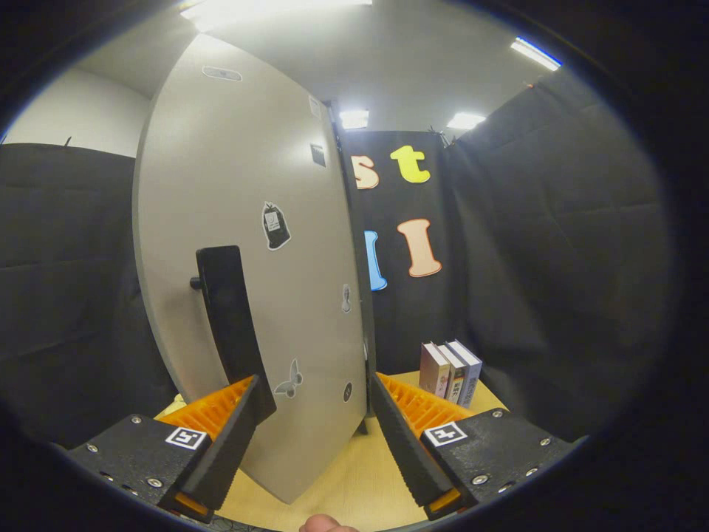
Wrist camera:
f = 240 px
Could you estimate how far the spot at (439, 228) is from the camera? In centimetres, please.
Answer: 113.7 cm
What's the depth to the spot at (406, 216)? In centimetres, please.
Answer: 113.1 cm
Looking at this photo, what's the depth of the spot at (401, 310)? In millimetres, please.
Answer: 1104 mm
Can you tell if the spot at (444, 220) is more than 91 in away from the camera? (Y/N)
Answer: N
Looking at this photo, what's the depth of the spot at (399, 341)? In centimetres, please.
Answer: 109.7 cm
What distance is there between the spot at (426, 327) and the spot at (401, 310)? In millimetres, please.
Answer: 165 mm
